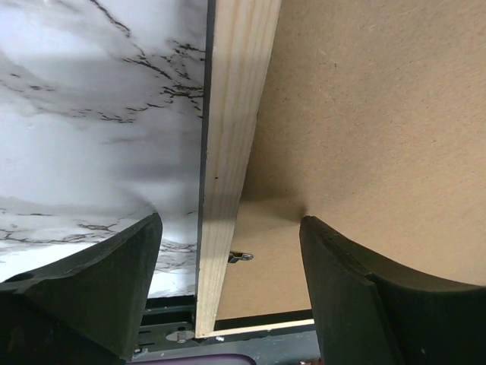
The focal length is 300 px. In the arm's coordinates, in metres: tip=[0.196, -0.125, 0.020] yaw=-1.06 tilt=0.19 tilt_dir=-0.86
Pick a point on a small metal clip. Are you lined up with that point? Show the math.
Small metal clip: pixel (235, 256)
Spot straight below the gripper: (232, 223)
Offset right in the image ≈ 0.001 m
Offset up in the image ≈ -0.039 m
Image right, in the arm's axes = (cos(yaw), sin(yaw)) = (cos(-1.06), sin(-1.06)) = (0.489, -0.872)
Image up, in the arm's axes = (-sin(yaw), cos(yaw)) = (0.872, 0.489)
Move = offset right × image right + offset up × image up = 0.001 × (0.489, -0.872) + (-0.039) × (0.872, 0.489) = (-0.034, -0.020) m
New position = tip + move = (0.196, -0.125) + (-0.034, -0.020) = (0.162, -0.145) m
Length of the move = √((-0.034)² + (-0.020)²) = 0.039 m
Lined up (within 0.02 m)? 0.039 ≥ 0.02, so no
